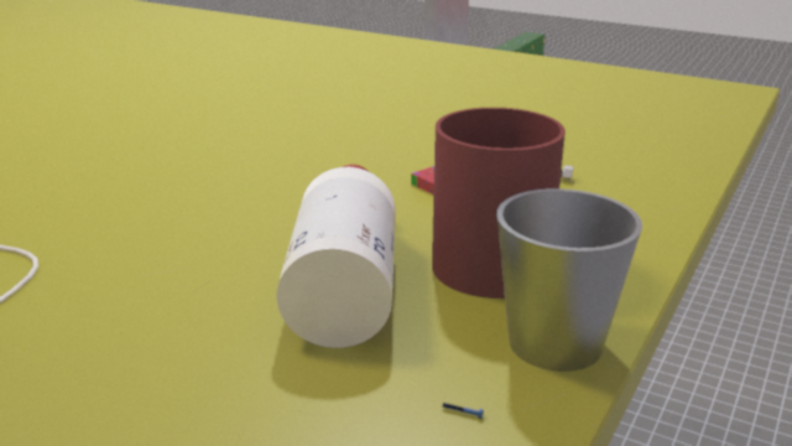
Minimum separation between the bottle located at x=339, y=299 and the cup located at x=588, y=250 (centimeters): 7 centimetres
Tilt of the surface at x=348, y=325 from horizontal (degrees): 90°
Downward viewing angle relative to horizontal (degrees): 26°
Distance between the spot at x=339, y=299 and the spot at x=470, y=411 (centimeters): 10 centimetres
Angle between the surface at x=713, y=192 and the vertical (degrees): 90°
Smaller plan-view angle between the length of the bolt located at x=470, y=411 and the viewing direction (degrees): 69°
